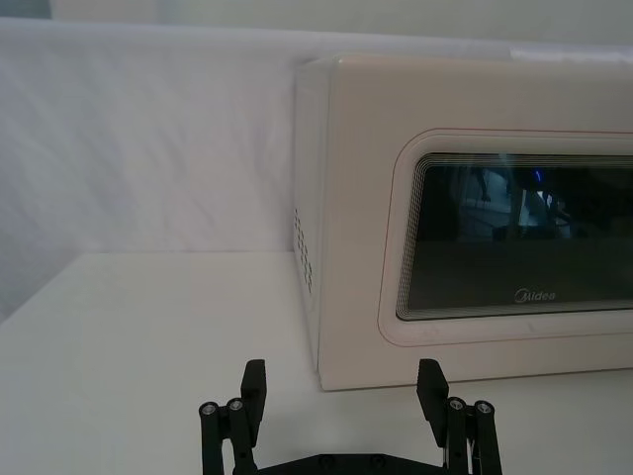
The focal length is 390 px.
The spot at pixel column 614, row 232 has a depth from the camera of 287 mm.
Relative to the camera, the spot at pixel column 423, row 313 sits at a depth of 288 mm.
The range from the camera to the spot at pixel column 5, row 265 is 529 mm.
